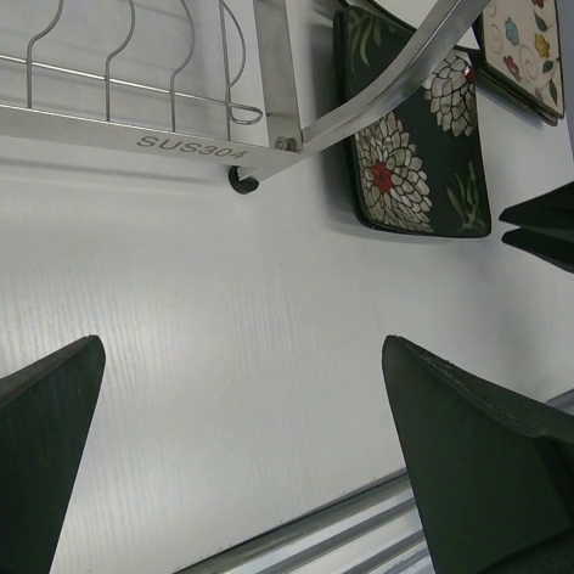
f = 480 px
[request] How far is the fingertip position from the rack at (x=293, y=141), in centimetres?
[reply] My estimate: 17.8cm.
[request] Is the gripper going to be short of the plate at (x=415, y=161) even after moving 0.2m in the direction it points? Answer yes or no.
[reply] yes
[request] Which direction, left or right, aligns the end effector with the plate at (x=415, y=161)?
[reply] Going by the photo, right.
